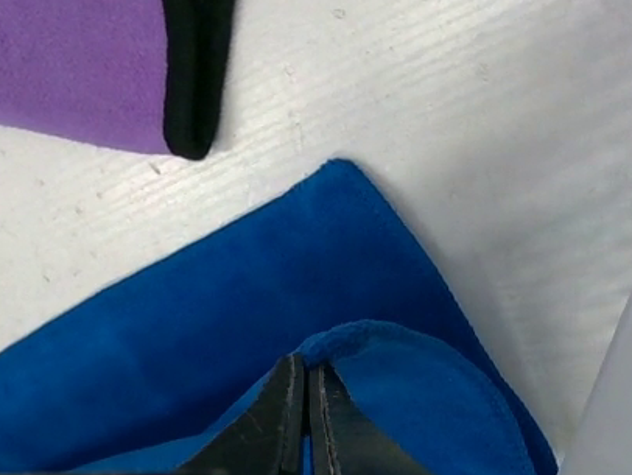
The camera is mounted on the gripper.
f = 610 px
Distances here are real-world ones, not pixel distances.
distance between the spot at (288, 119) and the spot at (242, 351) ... 9.2 centimeters.
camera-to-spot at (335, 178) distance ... 21.4 centimeters.
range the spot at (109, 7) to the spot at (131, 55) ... 1.7 centimeters.
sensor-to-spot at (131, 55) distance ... 21.4 centimeters.
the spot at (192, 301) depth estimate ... 24.4 centimeters.
